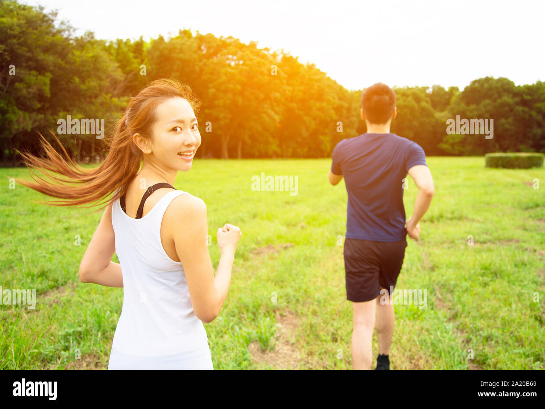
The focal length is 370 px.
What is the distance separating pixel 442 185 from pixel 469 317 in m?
13.8

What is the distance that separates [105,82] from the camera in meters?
30.2

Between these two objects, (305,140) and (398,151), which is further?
(305,140)

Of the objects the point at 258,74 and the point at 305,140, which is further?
the point at 305,140

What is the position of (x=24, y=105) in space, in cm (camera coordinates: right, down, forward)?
(-1586, -632, 2392)

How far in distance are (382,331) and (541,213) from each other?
31.2 feet

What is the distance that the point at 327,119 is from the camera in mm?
52923

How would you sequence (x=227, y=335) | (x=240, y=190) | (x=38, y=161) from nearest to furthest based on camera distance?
(x=38, y=161) → (x=227, y=335) → (x=240, y=190)

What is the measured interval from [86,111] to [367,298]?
98.4ft

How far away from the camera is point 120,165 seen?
160 cm

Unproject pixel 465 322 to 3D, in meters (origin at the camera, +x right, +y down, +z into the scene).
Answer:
(2.21, 1.35, 4.24)

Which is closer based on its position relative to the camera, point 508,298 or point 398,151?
point 398,151

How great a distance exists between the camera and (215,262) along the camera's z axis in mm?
6092

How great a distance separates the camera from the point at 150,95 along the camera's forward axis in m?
1.56

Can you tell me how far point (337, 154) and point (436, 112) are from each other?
254 ft

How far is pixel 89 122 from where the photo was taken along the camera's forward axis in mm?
28363

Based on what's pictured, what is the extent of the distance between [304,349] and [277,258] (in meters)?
2.82

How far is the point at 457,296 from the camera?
4912 millimetres

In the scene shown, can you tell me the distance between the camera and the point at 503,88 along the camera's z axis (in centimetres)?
5629

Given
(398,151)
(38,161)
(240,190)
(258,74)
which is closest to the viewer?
(38,161)

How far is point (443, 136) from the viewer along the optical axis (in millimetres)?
63672

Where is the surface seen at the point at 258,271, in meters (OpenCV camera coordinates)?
(-0.22, 1.06, 5.89)
